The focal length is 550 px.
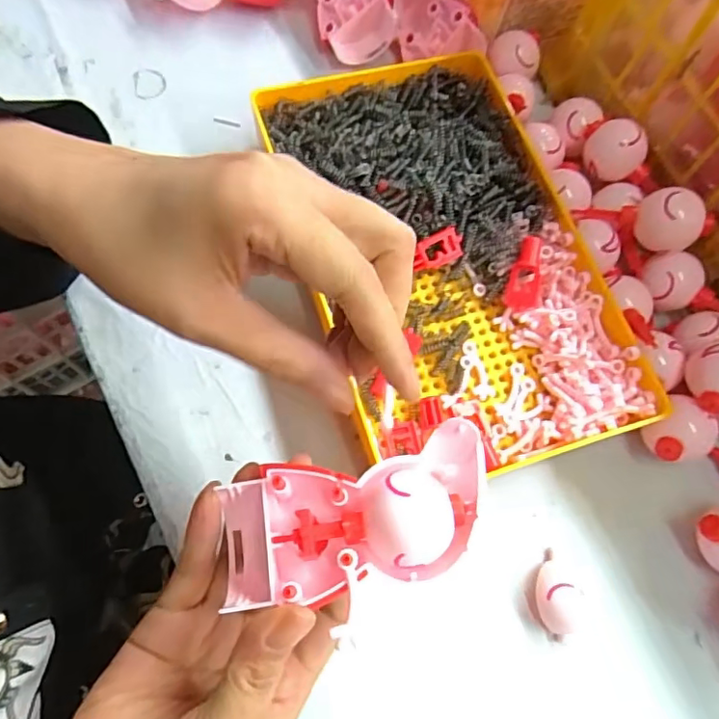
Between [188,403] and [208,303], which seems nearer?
[208,303]

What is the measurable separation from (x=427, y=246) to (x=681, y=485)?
0.187 meters

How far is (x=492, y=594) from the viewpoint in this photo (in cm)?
26.8

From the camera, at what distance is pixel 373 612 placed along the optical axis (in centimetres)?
25.8

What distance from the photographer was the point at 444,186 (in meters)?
0.308

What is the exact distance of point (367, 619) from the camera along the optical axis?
257 mm

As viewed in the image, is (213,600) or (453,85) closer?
(213,600)

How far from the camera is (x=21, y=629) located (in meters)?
0.243

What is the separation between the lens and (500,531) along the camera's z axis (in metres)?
0.277

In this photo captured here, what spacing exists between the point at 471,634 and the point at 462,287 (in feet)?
0.584

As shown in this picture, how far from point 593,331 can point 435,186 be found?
4.56 inches

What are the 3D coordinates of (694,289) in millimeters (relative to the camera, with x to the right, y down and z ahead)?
(191, -40, 315)

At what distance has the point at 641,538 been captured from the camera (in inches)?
11.31

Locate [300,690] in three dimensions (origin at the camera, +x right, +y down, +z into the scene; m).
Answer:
(-0.023, 0.127, 0.213)

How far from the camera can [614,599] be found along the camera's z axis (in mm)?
275

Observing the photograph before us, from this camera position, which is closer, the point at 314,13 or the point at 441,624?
the point at 441,624

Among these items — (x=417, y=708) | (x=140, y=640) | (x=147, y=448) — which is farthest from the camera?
(x=147, y=448)

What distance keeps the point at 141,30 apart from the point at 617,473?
416 mm

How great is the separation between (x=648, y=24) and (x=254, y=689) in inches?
15.41

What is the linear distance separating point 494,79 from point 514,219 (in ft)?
0.321

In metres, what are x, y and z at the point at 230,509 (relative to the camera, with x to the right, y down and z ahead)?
(-0.050, 0.058, 0.214)

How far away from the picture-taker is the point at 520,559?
0.276 meters

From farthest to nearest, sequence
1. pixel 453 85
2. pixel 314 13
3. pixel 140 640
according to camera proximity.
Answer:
pixel 314 13 → pixel 453 85 → pixel 140 640
